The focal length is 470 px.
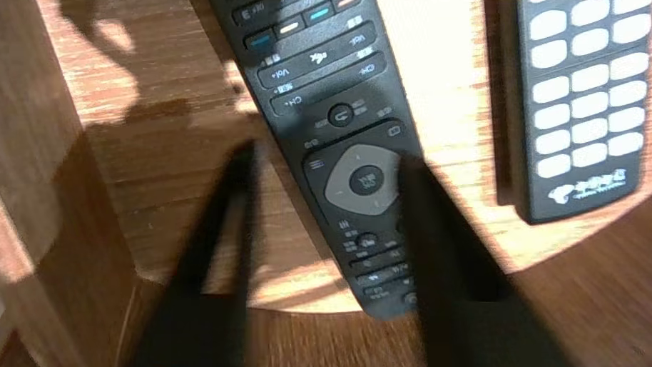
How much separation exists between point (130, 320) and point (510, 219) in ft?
0.576

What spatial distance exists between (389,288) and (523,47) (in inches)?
4.35

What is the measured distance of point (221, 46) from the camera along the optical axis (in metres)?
0.162

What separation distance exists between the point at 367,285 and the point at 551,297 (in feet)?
0.293

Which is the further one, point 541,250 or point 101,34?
point 541,250

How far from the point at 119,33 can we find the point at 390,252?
13.3 cm

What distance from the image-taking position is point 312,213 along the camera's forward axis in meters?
0.186

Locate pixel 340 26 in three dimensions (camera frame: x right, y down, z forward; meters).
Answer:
(0.005, -0.051, 0.151)

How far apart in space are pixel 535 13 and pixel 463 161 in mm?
67

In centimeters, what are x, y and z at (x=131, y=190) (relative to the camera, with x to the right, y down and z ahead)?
(-7.9, 0.3, 18.4)

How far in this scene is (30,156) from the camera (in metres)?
0.128

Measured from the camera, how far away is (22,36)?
133 millimetres

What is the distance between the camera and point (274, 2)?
14.3 cm

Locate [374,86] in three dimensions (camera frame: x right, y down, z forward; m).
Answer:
(0.016, -0.034, 0.163)

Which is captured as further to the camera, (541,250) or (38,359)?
(541,250)

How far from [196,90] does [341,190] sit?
0.217 ft

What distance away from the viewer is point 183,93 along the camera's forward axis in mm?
168

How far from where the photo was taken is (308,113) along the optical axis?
0.163 meters

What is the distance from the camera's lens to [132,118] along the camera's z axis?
169mm

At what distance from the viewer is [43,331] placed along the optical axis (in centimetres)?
13.0
